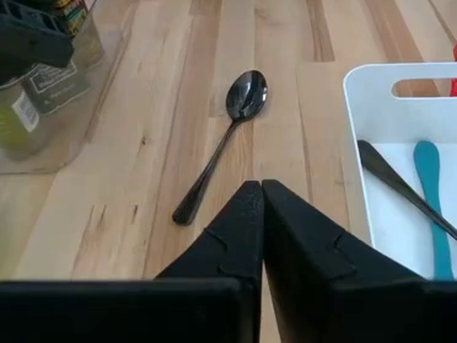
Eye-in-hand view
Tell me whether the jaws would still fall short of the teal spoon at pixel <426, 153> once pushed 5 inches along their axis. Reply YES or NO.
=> YES
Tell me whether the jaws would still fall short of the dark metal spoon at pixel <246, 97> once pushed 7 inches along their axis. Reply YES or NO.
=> YES
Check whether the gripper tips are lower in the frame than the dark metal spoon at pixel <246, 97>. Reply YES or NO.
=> YES.
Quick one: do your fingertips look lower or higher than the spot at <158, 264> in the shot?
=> Higher.
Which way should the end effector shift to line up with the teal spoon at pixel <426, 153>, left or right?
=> Right.
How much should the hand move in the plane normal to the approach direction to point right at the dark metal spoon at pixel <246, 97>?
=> Right by 0.2 inches, down by 1.9 inches.
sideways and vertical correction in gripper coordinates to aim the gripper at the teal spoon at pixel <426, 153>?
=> Right by 6.0 inches, down by 3.0 inches.
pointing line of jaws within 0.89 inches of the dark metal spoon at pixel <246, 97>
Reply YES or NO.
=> NO
